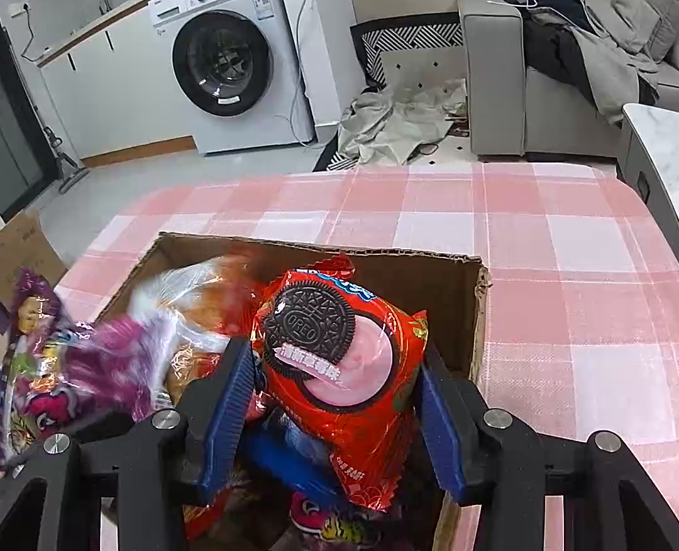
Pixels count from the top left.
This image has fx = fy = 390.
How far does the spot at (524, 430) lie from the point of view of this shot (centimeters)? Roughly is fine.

7

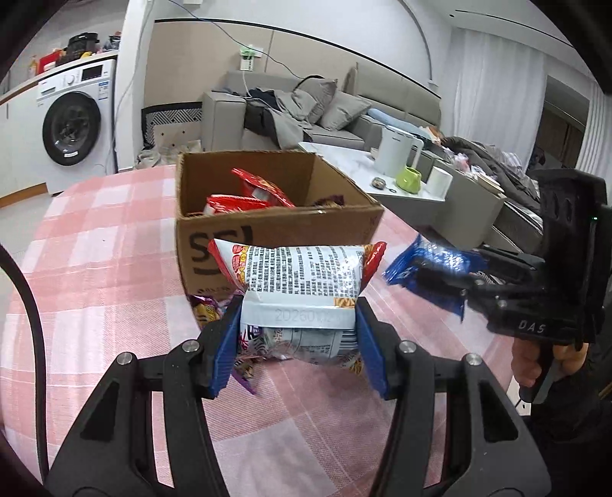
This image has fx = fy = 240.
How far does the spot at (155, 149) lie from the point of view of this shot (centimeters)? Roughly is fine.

189

